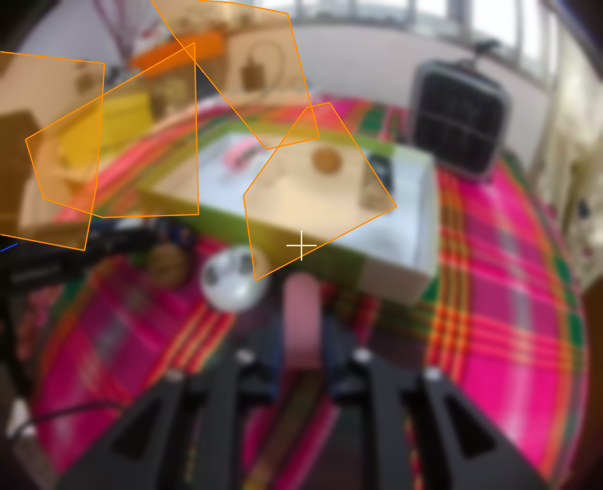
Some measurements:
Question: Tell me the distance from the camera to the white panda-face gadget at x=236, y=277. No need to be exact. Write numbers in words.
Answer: one hundred twenty-three millimetres

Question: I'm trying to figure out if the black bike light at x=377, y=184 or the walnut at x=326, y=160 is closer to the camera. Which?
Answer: the black bike light

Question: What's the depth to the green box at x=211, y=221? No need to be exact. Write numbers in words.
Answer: one hundred forty-six millimetres

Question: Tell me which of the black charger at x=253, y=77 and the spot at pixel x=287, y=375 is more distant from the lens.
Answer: the black charger at x=253, y=77

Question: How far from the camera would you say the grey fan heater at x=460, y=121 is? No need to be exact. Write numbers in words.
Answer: one hundred sixty-seven millimetres

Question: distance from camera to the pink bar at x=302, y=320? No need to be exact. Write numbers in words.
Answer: one hundred five millimetres

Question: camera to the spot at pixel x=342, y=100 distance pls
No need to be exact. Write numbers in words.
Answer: four hundred fourteen millimetres

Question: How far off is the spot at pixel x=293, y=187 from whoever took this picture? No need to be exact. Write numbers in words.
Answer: two hundred four millimetres

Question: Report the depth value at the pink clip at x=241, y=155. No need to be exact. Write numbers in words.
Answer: two hundred fifteen millimetres

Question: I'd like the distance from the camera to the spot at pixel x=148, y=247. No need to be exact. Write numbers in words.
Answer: one hundred forty-one millimetres

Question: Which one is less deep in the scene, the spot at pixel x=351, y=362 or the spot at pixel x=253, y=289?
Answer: the spot at pixel x=351, y=362

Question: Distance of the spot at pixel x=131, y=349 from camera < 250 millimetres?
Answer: yes

